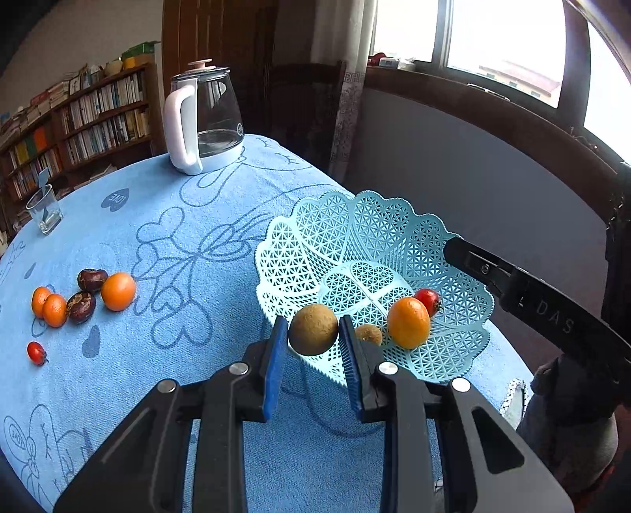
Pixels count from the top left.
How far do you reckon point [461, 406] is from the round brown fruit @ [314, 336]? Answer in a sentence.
As the crow flies, point [461, 406] to the round brown fruit @ [314, 336] is 0.077 m.
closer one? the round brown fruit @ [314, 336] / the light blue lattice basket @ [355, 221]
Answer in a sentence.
Comparing the round brown fruit @ [314, 336] and the light blue lattice basket @ [355, 221], the smaller distance from the camera belongs to the round brown fruit.
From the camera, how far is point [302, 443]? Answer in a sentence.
Seen from the camera, point [302, 443] lies at a depth of 0.136 m.
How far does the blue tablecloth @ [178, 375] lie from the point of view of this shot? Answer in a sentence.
The estimated depth of the blue tablecloth @ [178, 375] from the camera is 0.162 m.
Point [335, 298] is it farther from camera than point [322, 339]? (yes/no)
Yes.
